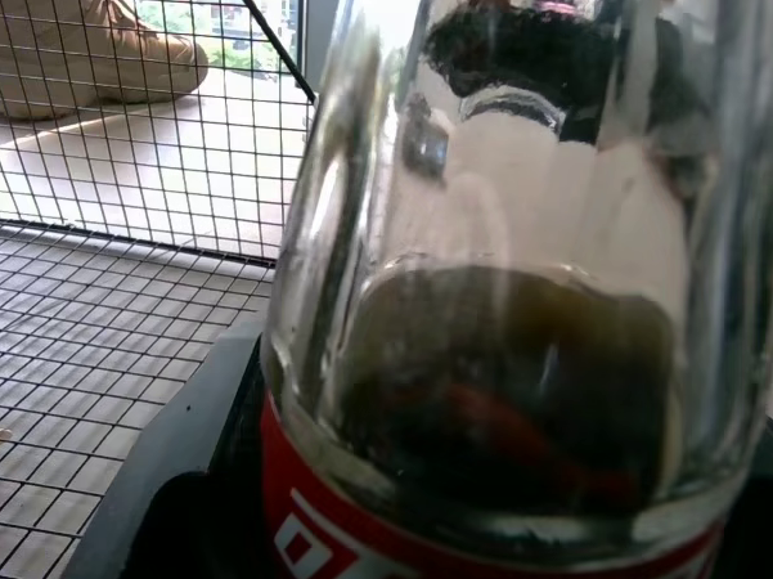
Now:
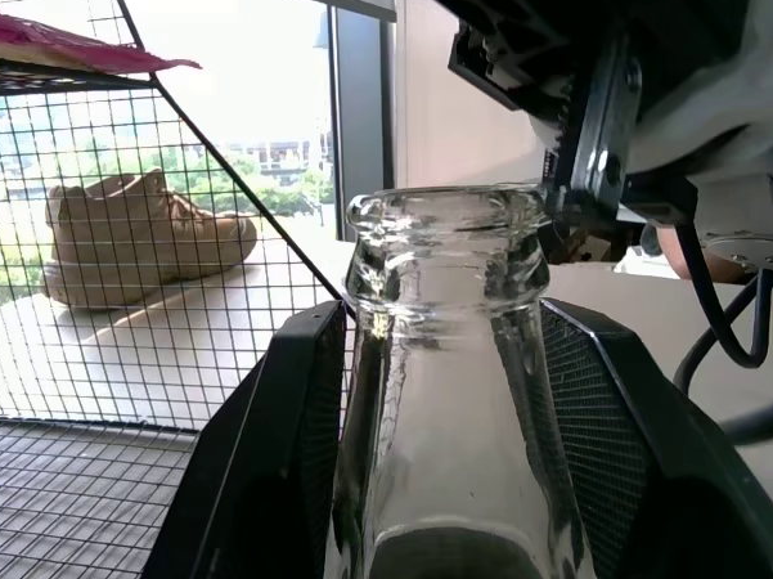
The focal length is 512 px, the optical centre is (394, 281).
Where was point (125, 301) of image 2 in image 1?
[54, 113]
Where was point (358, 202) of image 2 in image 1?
out of view
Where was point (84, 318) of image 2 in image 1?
[2, 126]
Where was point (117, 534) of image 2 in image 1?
[38, 327]
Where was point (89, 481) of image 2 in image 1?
[4, 276]
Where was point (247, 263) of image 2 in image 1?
[203, 94]
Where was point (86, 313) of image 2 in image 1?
[5, 121]
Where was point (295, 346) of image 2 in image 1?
on the gripper
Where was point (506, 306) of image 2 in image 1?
out of view
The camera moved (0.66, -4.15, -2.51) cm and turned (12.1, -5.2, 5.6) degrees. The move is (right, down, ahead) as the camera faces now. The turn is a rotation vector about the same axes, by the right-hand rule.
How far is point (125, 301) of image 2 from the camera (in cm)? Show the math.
In image 1: (54, 113)
Lens distortion: small
Without the rotation = (54, 113) rotated by (-12.1, 5.2, -5.6) degrees = (120, 260)
Disparity in y = 260 - 301 = -41 px
Pixels from centre = 260 - 281 = -21 px
Depth = (focal length * move down - pixels from centre * move ahead) / disparity = (512 * (-4.15) - (-21) * (-2.51)) / (-41) = (-2124.8 - 52.71) / (-41) = -2177.51 / (-41) = 53.1 cm
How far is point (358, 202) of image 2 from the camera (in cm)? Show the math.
In image 1: out of view, so can't triangulate
Depth by eye: about 8.3 cm
